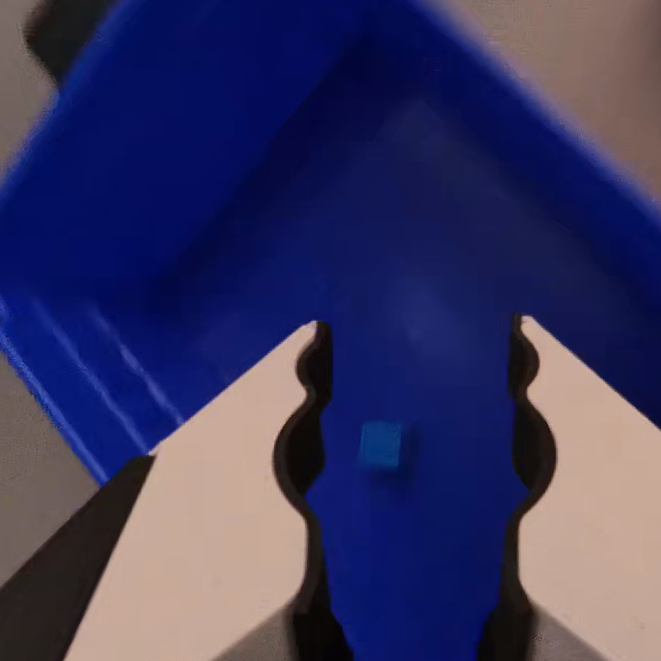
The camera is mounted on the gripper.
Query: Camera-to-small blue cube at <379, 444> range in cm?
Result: 28.3 centimetres
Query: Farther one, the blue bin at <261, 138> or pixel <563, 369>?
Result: the blue bin at <261, 138>
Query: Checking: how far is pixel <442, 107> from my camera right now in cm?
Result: 29.7 centimetres
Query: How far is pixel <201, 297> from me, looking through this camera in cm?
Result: 36.2 centimetres
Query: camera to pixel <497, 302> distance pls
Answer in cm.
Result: 28.3 centimetres
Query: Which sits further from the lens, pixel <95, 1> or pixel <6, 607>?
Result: pixel <95, 1>
